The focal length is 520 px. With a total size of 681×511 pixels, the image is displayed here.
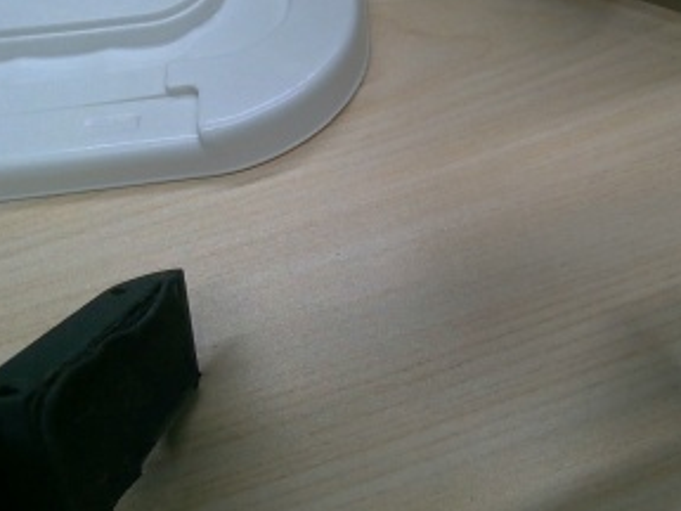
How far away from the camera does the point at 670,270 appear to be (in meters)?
0.102

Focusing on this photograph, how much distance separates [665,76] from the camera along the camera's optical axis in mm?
125

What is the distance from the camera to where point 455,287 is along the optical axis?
10.6 cm

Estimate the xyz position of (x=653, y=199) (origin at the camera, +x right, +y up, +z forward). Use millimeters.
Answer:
(71, 13, 110)

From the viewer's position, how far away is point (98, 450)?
0.212ft

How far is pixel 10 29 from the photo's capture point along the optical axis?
136 millimetres

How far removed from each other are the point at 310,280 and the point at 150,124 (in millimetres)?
51

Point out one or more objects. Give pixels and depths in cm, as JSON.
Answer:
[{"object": "lid", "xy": [119, 76], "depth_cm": 12.9}]

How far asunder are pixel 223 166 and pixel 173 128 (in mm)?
13

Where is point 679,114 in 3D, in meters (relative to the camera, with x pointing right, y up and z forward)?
(0.084, 0.035, 0.119)

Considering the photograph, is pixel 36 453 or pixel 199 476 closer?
pixel 36 453

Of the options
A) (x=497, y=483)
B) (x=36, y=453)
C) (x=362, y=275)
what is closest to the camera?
(x=36, y=453)

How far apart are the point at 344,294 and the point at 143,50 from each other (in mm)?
81

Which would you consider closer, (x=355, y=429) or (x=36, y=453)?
(x=36, y=453)

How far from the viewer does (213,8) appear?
0.450 feet

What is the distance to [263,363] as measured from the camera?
0.103 metres

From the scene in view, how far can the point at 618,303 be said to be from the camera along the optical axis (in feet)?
0.328

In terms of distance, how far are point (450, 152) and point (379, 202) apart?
22 mm
